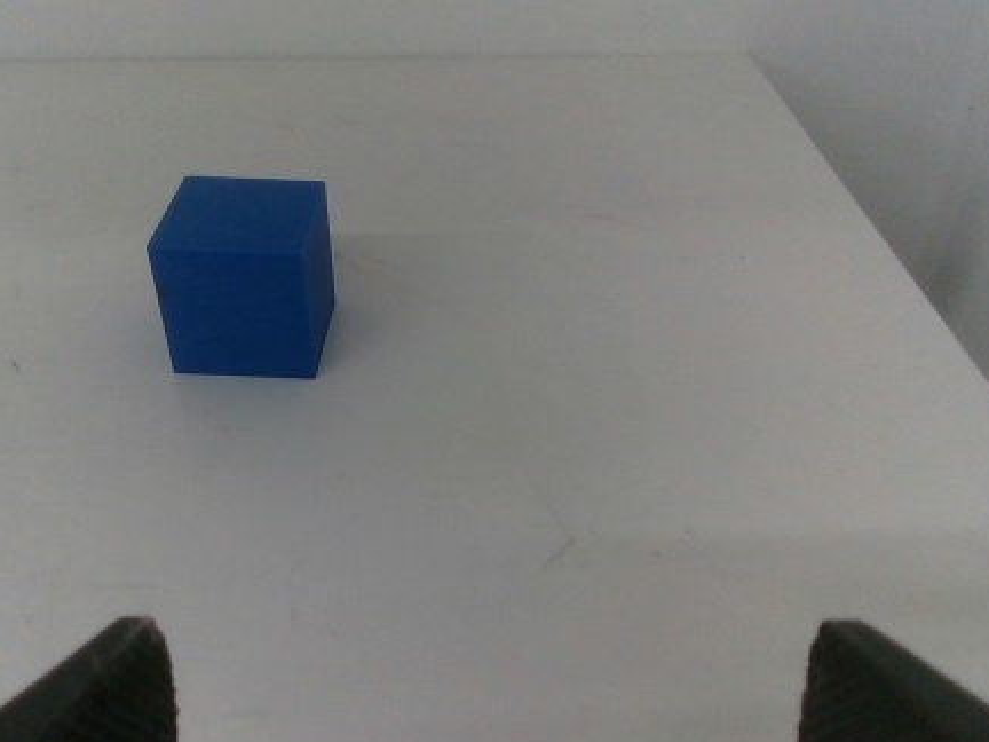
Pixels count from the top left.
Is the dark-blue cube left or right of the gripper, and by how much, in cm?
left by 7.1 cm
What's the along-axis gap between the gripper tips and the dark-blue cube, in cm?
approximately 23.8 cm
